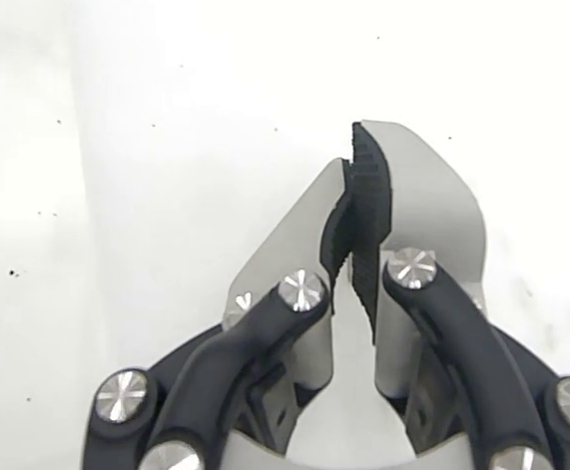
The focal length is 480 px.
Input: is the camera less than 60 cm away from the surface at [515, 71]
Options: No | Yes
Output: Yes
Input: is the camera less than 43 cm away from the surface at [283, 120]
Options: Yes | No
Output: Yes
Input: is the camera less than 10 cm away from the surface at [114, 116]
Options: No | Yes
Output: No
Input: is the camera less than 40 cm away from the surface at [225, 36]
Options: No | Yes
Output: Yes
